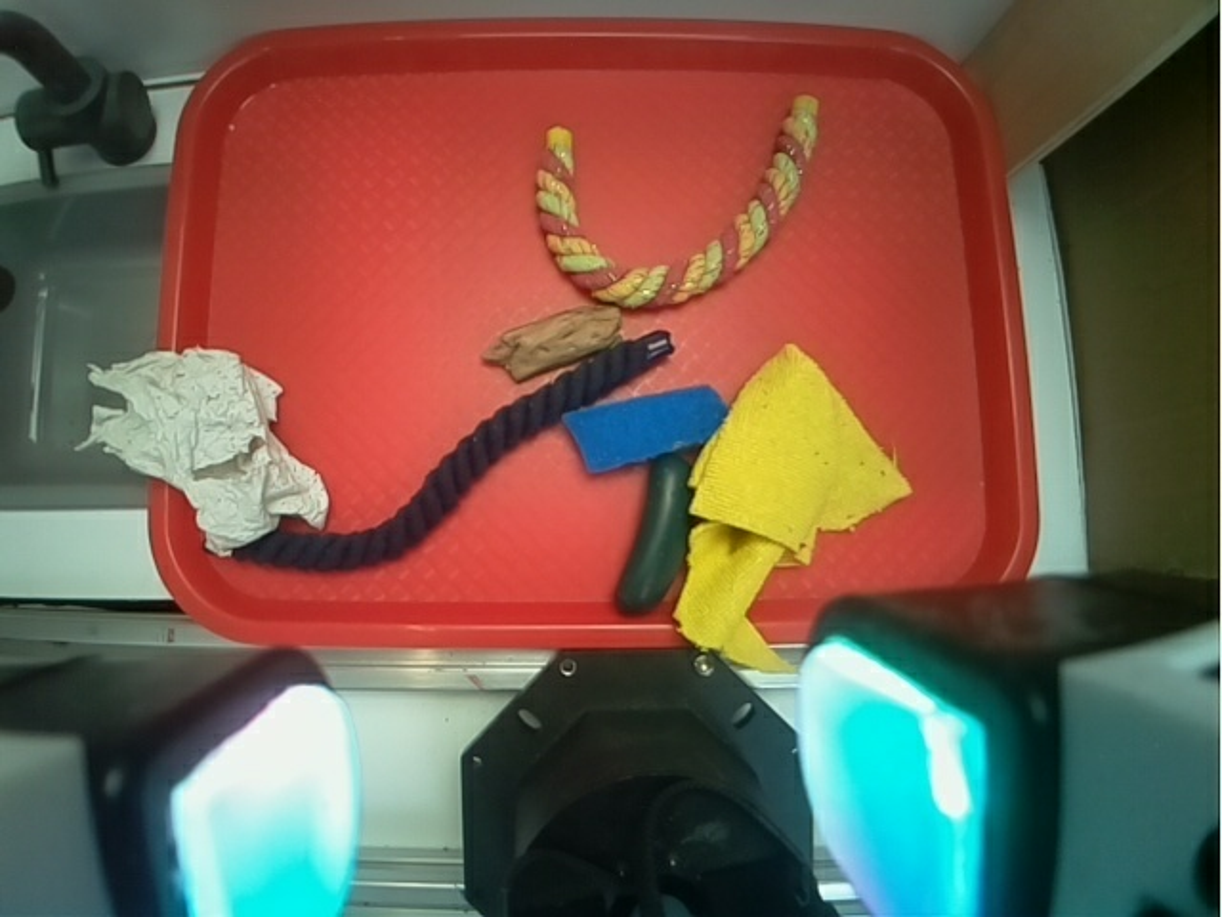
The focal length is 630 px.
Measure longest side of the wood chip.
0.064 meters
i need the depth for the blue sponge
0.276 meters
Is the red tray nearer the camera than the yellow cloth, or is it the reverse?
The yellow cloth
